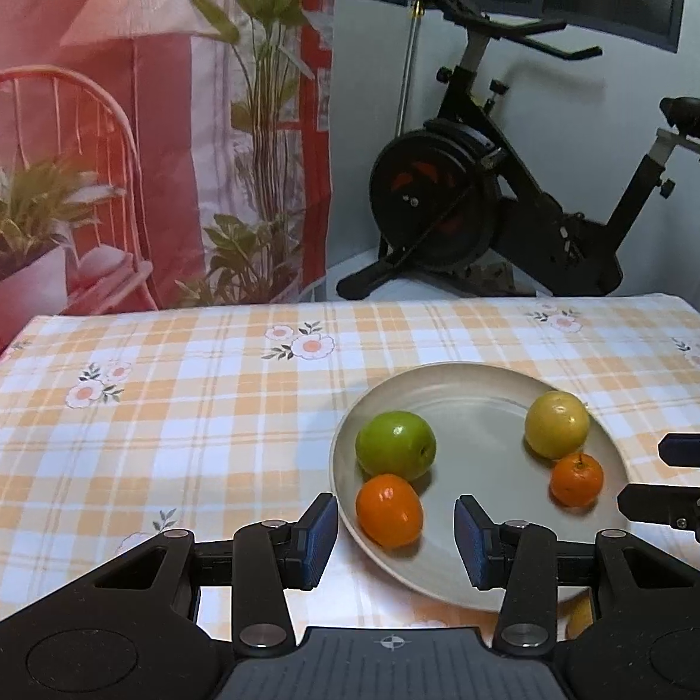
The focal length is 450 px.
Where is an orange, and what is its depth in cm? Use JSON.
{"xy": [389, 509], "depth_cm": 23.2}
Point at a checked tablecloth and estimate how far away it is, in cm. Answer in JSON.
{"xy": [165, 413], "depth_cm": 31.4}
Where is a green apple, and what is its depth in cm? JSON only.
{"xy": [395, 444], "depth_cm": 25.5}
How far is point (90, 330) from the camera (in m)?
0.39
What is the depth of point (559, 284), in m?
1.21
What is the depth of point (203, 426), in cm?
30.8
